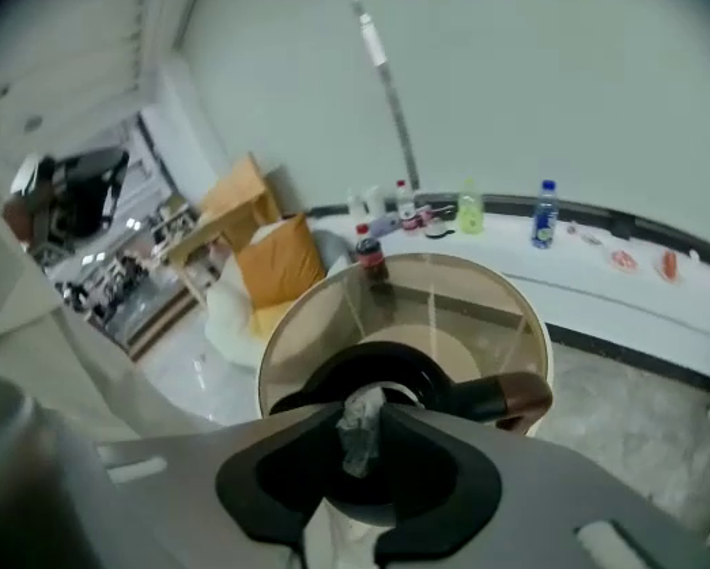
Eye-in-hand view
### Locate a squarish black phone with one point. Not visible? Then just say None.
None

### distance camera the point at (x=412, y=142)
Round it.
72 centimetres

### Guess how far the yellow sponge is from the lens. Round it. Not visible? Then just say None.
None

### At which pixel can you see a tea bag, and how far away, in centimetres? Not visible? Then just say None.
(x=358, y=439), 9 centimetres

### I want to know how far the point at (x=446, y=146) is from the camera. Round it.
65 centimetres

